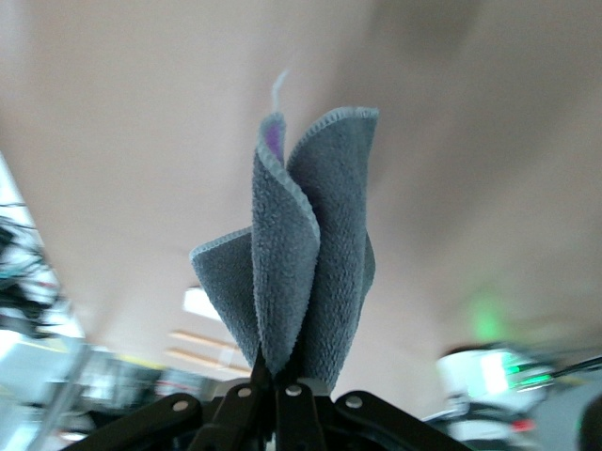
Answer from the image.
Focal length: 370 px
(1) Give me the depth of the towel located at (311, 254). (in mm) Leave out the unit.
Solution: 142
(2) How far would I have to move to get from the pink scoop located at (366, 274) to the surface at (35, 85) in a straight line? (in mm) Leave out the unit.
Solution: Can't see any pink scoop.
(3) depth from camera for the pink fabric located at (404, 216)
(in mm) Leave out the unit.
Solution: No pink fabric in view.
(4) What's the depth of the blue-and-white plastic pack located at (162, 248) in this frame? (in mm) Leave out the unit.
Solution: Blue-and-white plastic pack not found.
